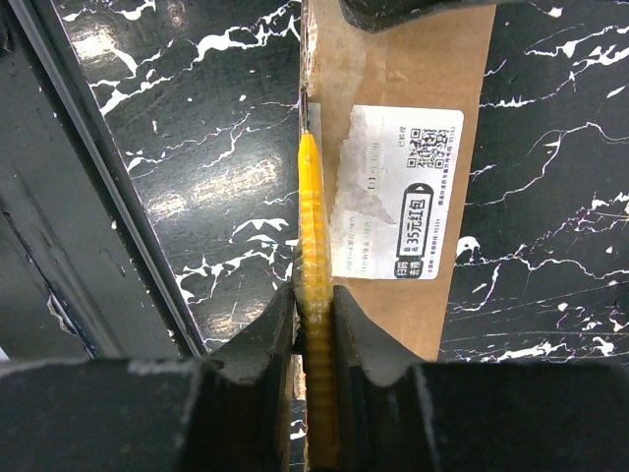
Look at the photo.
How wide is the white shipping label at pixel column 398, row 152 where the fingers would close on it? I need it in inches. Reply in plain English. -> I'd say 1.9 inches.
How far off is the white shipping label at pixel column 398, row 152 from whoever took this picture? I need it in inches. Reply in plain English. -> About 6.2 inches from the camera.
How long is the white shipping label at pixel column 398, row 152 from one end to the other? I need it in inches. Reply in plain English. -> My estimate is 3.0 inches.
